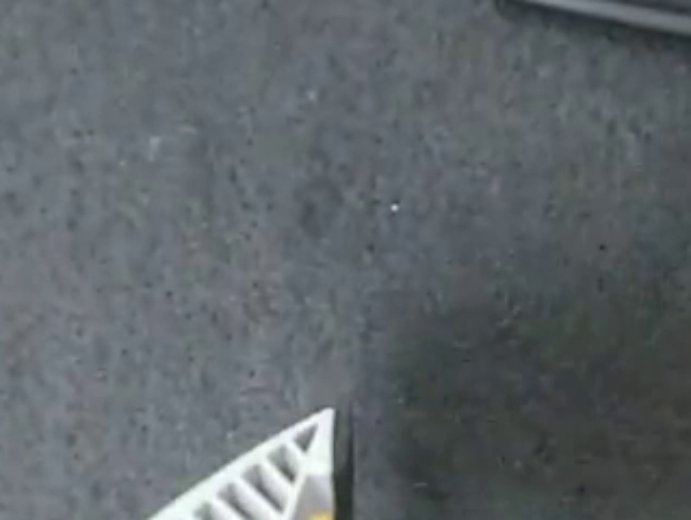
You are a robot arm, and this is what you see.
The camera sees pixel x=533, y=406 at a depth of 13.3 centimeters.
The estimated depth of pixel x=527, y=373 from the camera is 13.2 centimeters.
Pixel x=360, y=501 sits 13.7 centimeters from the camera.
